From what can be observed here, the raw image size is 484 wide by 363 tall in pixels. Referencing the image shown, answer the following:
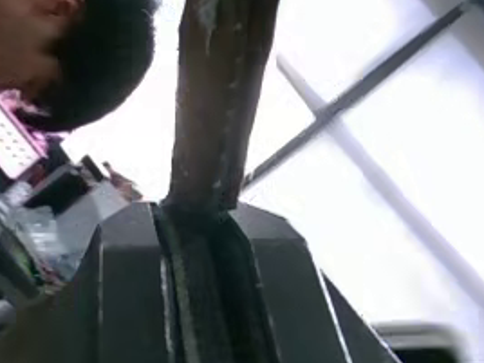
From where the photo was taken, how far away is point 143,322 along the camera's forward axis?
6.4cm

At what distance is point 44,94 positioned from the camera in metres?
0.943

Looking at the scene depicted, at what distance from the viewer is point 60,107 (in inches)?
37.33

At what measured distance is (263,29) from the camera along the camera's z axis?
0.231 ft

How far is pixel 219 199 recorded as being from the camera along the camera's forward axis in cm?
8.5

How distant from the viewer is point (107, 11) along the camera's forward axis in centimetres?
90.5

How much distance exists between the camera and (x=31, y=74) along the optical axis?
92.1 cm
